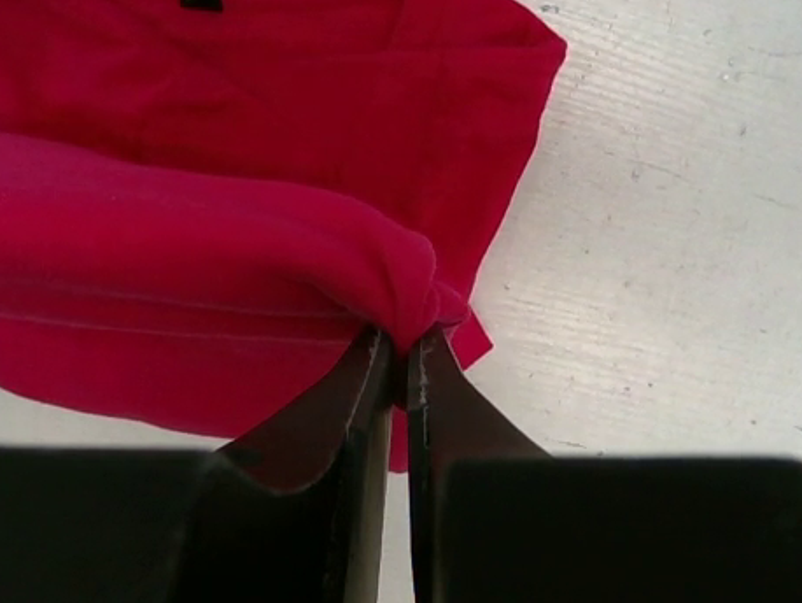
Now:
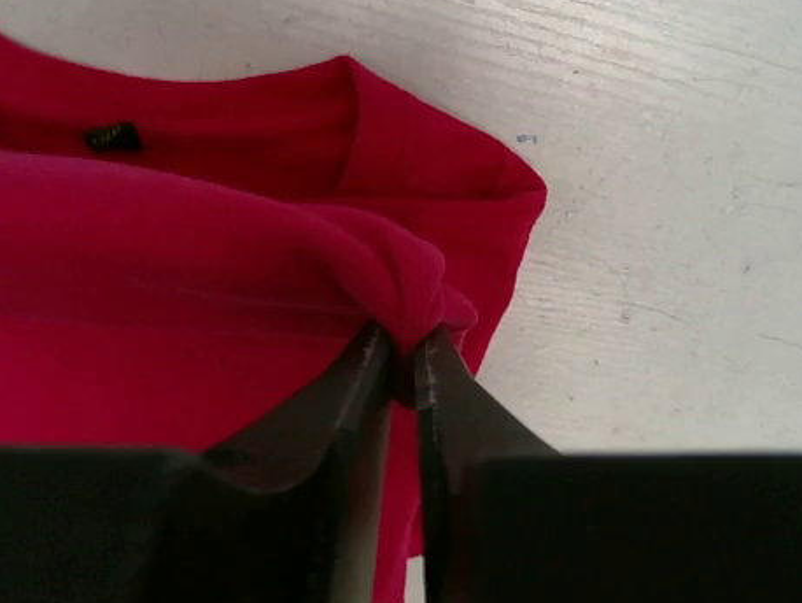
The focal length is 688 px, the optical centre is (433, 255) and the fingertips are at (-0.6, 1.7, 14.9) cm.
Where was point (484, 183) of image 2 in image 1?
[512, 46]
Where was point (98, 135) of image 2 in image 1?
out of view
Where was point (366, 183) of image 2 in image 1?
[412, 43]
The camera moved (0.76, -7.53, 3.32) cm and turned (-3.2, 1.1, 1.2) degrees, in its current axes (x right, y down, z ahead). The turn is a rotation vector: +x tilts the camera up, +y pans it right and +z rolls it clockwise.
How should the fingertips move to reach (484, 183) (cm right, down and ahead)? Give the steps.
In image 1: (512, 46)
Lens distortion: small
Corrected for the turn = (512, 46) rotated by (3.2, -1.1, -1.2) degrees = (495, 2)
Shift in y = 2 - 183 = -181 px
Pixels from centre = 2 - 255 = -253 px
Depth = (focal length · move down - pixels from centre · move ahead) / shift = (688 · (-7.53) - (-253) · 3.32) / (-181) = (-5180.64 - (-839.96)) / (-181) = -4340.68 / (-181) = 24.0 cm
Right of the camera = (x - centre x) · depth / focal length = (484 - 433) · 24.0 / 688 = 1.8 cm
Down from the camera = (y - centre y) · depth / focal length = (183 - 255) · 24.0 / 688 = -2.5 cm
From the fingertips = (right, down, depth) - fingertips = (1.8, -2.5, 24.0) - (-0.6, 1.7, 14.9) = (2.4, -4.2, 9.1) cm
Is that point where the fingertips would close? no
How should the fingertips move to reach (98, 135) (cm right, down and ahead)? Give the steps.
In image 1: out of view, so can't triangulate
Depth by eye ≈ 22.6 cm
Right of the camera = (x - centre x) · depth / focal length = (98 - 433) · 22.6 / 688 = -11.0 cm
Down from the camera = (y - centre y) · depth / focal length = (135 - 255) · 22.6 / 688 = -3.9 cm
From the fingertips = (right, down, depth) - fingertips = (-11.0, -3.9, 22.6) - (-0.6, 1.7, 14.9) = (-10.4, -5.6, 7.7) cm
Is that point where the fingertips would close? no
